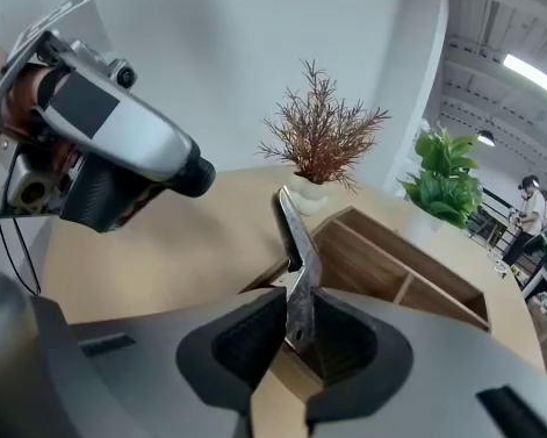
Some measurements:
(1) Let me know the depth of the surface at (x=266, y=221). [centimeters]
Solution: 36.3cm
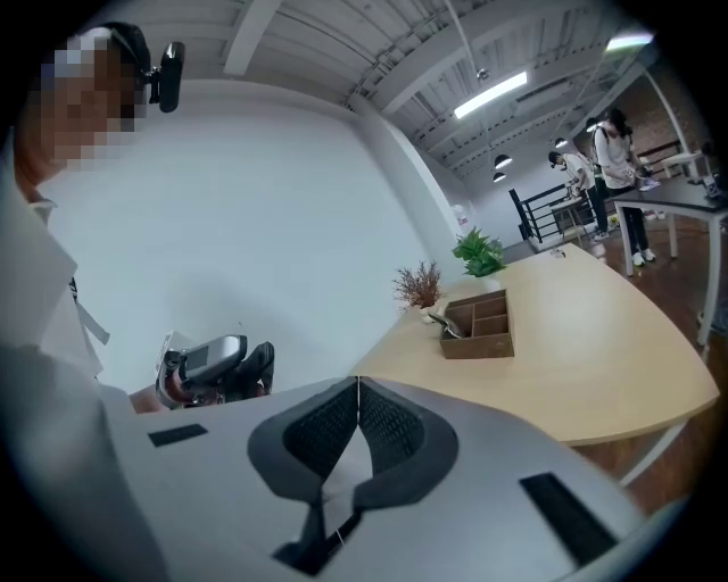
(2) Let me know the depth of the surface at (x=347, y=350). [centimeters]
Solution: 75.3cm
